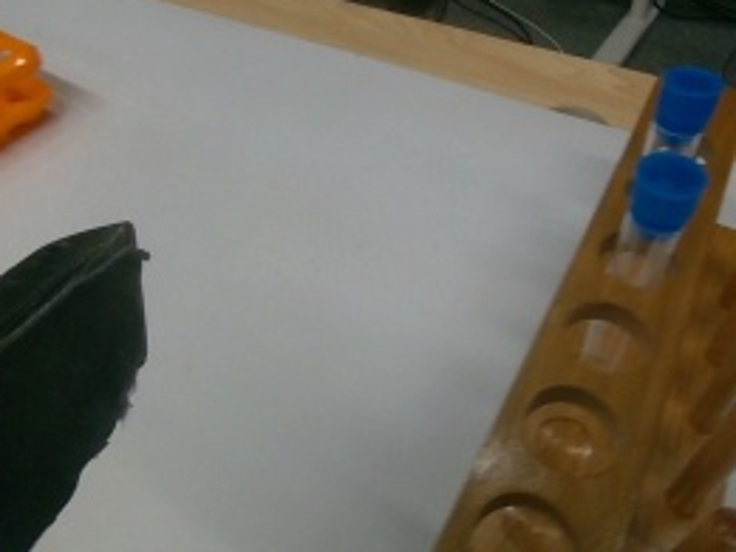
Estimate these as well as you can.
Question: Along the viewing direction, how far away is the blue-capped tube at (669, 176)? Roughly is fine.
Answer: 15 centimetres

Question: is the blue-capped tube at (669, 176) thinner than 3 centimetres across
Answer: yep

